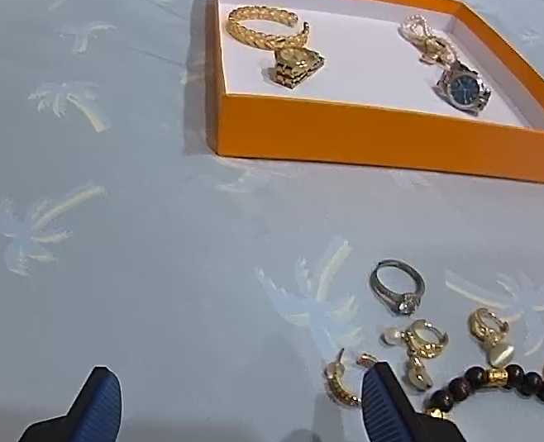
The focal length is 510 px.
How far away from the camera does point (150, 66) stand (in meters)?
0.277

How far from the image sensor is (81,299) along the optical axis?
0.157 metres

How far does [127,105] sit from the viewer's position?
243 mm

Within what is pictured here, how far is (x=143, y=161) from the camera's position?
0.697 ft

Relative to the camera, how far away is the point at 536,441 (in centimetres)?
14.0

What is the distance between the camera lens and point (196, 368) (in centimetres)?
14.6

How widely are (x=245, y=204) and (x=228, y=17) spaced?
18.3 cm

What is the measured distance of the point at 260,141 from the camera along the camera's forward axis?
21.8 cm

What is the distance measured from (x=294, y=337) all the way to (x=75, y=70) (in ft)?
0.658

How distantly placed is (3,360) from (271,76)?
0.213 meters

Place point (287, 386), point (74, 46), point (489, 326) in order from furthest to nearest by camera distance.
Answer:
point (74, 46)
point (489, 326)
point (287, 386)

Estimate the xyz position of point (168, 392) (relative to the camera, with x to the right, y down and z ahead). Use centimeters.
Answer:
(-3.0, 5.0, 13.8)

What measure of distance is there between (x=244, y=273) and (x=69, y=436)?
0.099 metres

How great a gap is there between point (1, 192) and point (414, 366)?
0.170 meters

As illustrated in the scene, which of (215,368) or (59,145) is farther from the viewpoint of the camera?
(59,145)

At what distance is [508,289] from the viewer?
0.622 feet

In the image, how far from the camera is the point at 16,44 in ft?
0.929

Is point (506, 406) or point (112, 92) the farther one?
point (112, 92)

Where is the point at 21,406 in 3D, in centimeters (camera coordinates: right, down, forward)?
(-7.1, 5.3, 12.5)

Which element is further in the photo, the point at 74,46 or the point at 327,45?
the point at 327,45

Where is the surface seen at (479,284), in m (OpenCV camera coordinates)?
(0.083, 0.025, 0.189)

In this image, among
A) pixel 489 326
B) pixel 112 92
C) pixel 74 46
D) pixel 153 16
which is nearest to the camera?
pixel 489 326

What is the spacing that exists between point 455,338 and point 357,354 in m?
0.039
